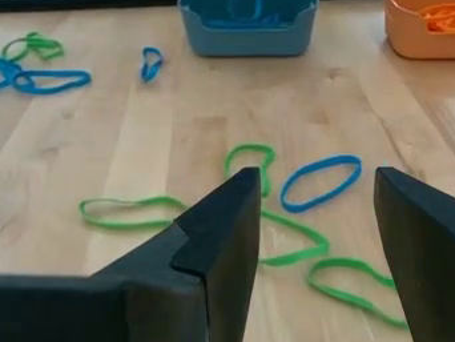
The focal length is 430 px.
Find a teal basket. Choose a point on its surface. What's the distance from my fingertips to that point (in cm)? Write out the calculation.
Where the fingertips would meet: at (320, 194), depth ≈ 11.0 cm
Teal basket: at (248, 16), depth ≈ 55.1 cm
Ahead = object depth - fingertip depth = 55.1 - 11.0 = 44.1 cm
Right of the fingertips ≈ -5.1 cm
Down from the fingertips ≈ -14.9 cm
Distance = √(ahead² + right² + down²) = √(44.1² + (-5.1)² + (-14.9)²) = 46.8 cm
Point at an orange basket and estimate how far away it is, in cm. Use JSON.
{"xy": [453, 21], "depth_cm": 49.0}
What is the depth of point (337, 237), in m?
0.289
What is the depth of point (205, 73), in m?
0.462
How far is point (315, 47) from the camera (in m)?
0.518
